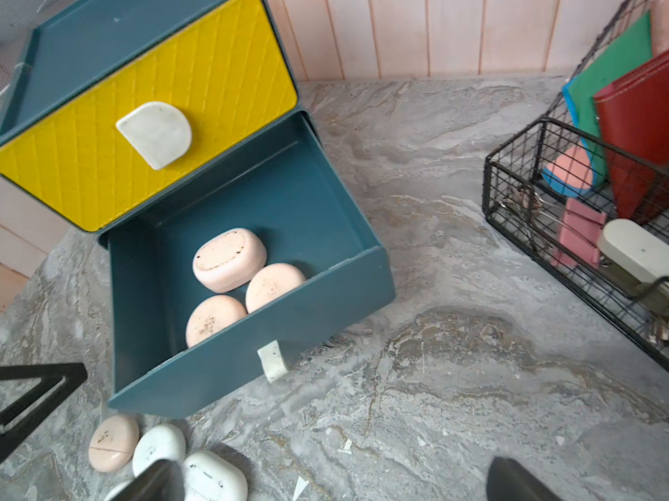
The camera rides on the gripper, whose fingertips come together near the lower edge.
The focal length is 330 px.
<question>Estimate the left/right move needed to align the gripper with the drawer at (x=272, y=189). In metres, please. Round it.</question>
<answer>Left: 0.07 metres.</answer>
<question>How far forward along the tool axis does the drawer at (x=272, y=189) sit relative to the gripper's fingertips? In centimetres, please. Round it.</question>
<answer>26 centimetres.</answer>
